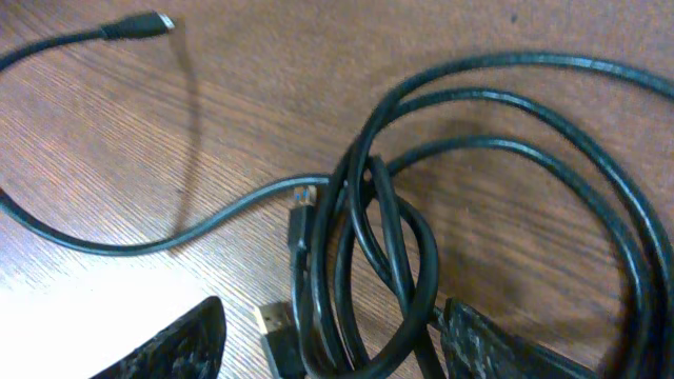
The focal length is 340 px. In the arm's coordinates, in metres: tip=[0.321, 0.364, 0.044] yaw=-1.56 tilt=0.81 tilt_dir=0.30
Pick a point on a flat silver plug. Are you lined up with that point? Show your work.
Flat silver plug: at (277, 326)
Going straight down, the gripper lands at: (370, 313)
Error right in the picture ≈ -0.040 m
Error up in the picture ≈ -0.006 m
Picture right, in the arm's axes = (cos(yaw), sin(yaw)) = (cos(-1.56), sin(-1.56)) = (0.011, -1.000)
Picture up, in the arm's axes = (-sin(yaw), cos(yaw)) = (1.000, 0.011)
Move = error right × picture right + error up × picture up = -0.040 × (0.011, -1.000) + (-0.006) × (1.000, 0.011) = (-0.006, 0.040) m
New position = tip + move = (0.321, 0.364) + (-0.006, 0.040) = (0.315, 0.404) m
Length of the move = √((-0.006)² + 0.040²) = 0.040 m
Lined up (within 0.02 m)? 0.040 ≥ 0.02, so no
